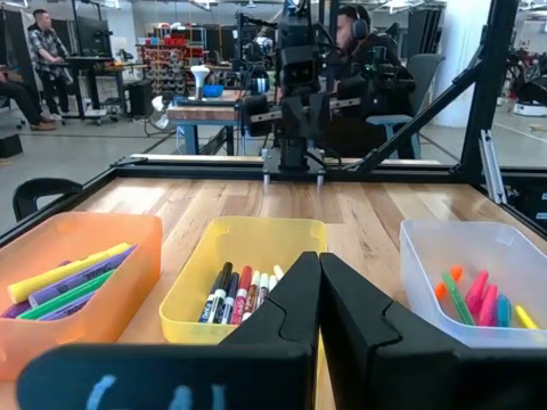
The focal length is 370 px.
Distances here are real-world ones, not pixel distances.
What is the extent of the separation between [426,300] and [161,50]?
13.431 ft

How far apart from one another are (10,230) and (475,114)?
0.79 metres

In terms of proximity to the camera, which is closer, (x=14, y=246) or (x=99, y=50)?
(x=14, y=246)

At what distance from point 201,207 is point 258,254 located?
0.736 ft

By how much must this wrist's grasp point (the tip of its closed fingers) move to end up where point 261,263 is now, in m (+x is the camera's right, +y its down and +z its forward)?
(-0.029, 0.049, 0.327)

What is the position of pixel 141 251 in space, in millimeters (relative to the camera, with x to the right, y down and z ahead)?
(-132, 47, 376)

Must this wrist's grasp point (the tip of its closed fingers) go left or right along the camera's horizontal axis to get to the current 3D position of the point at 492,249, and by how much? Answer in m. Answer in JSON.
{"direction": "right", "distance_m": 0.236}

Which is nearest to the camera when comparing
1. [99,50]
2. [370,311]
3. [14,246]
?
[370,311]

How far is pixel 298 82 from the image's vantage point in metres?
0.56

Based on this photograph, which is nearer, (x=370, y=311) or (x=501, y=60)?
(x=370, y=311)

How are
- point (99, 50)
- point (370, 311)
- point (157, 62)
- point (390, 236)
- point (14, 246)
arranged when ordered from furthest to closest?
point (99, 50), point (157, 62), point (390, 236), point (14, 246), point (370, 311)

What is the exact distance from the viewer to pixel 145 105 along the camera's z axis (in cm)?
438.4

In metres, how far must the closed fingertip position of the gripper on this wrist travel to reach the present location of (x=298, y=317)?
0.04

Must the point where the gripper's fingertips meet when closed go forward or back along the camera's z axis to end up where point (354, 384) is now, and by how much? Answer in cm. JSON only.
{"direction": "back", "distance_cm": 4.0}

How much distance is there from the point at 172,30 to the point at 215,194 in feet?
12.23

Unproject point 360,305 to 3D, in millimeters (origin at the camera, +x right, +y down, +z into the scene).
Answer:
(17, 20, 72)

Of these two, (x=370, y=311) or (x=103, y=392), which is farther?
(x=370, y=311)

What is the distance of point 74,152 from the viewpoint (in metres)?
3.70

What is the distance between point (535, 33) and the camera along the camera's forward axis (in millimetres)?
3660

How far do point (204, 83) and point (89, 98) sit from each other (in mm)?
3140

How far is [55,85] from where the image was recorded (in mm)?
4104

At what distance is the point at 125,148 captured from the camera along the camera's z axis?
3.85 metres

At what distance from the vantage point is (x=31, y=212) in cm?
62.1

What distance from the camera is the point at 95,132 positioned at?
4.38m

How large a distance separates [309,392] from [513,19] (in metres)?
0.79

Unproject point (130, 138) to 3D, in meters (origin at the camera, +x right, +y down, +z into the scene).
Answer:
(-1.578, -0.736, 4.156)

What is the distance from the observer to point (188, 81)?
142.60 inches
